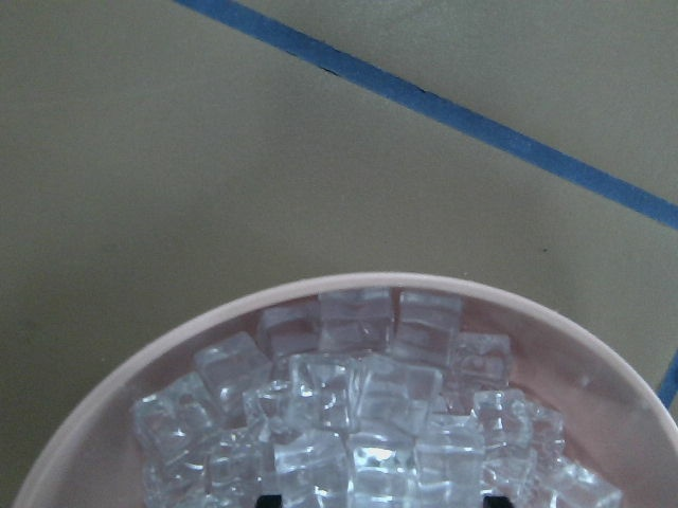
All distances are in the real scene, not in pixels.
Straight-line distance, the spot at [76, 272] to the spot at [540, 96]: 21.7cm.
The spot at [206, 19] and the spot at [363, 139] sit about 8.1cm from each other.
The camera sees the spot at [540, 96] at a depth of 21.7cm.
